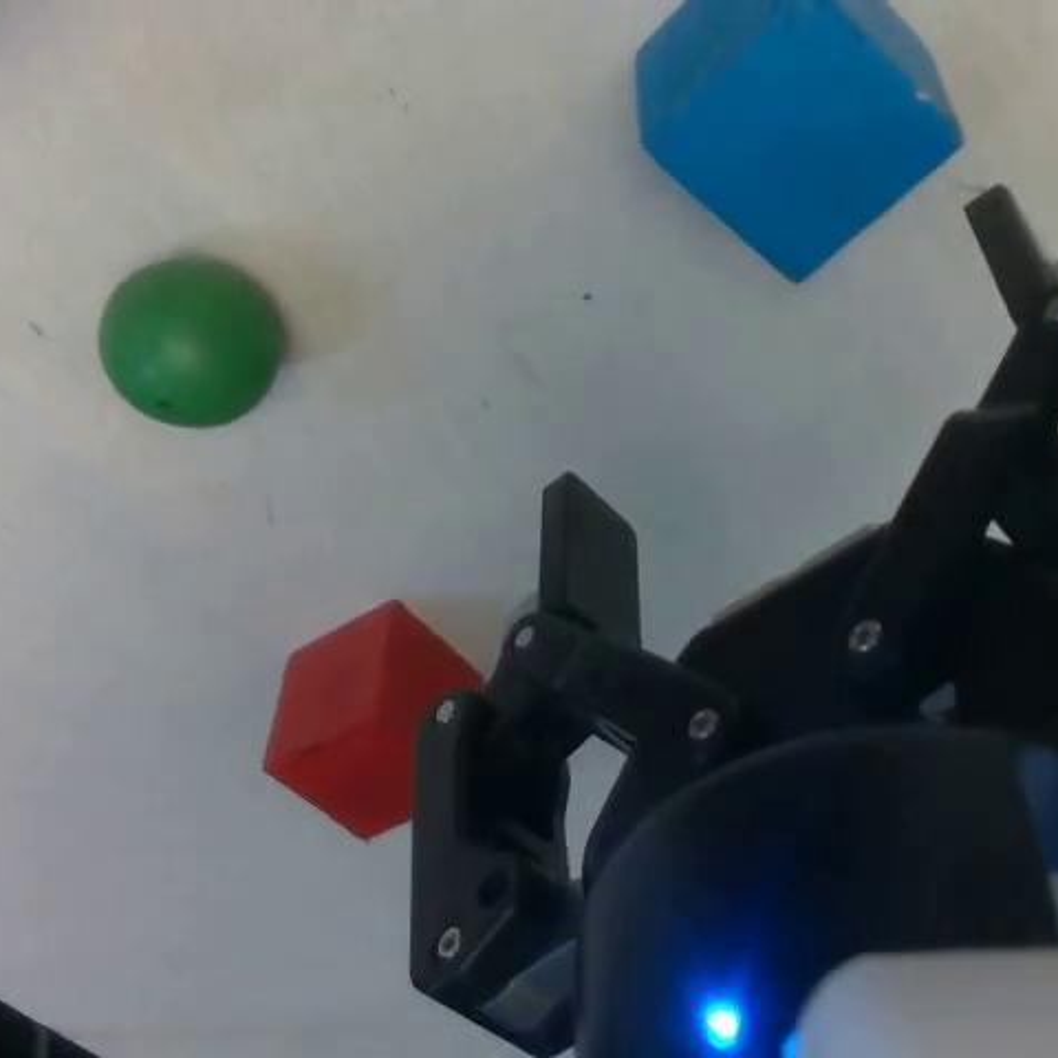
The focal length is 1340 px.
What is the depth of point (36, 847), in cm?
54.7
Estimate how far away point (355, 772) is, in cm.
42.9
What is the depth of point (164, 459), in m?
0.41
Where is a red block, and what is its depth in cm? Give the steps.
Location: (362, 684)
Opposite edges: (315, 803), (413, 618)
Apparent size = sqrt((413 - 315)^2 + (803 - 618)^2) = 209 px
Actual size: about 6.8 cm
Distance = focal length * actual size / apparent size = 1340 * 6.8 / 209 = 43.6 cm
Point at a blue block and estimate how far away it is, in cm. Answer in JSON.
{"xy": [799, 115], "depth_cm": 27.9}
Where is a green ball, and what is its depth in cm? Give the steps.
Location: (190, 329)
Opposite edges: (163, 421), (217, 260)
Apparent size = sqrt((217 - 163)^2 + (421 - 260)^2) = 170 px
Actual size: about 4.4 cm
Distance = focal length * actual size / apparent size = 1340 * 4.4 / 170 = 34.7 cm
